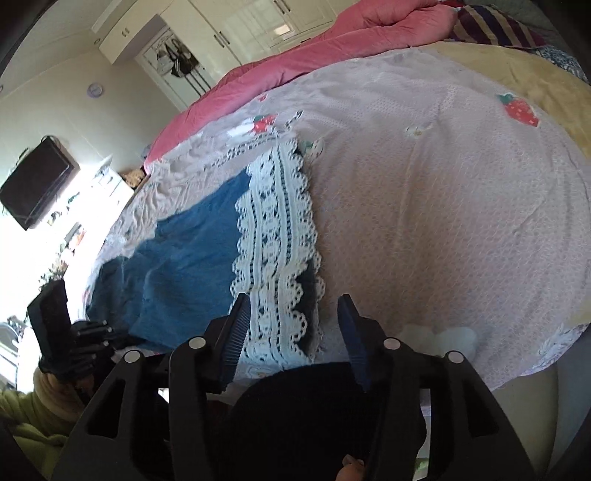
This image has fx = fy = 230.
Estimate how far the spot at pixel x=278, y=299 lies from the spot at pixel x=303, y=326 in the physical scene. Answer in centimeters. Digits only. 2.6
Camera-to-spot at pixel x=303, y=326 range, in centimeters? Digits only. 12.5
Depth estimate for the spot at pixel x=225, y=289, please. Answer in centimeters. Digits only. 18.2
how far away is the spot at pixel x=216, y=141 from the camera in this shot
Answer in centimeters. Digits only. 55.8
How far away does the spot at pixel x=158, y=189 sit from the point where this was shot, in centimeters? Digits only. 61.8
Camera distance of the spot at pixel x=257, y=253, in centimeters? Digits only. 17.5
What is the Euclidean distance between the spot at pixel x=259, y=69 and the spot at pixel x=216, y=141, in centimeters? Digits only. 34.2
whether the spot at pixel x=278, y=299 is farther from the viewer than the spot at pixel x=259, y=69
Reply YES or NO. NO
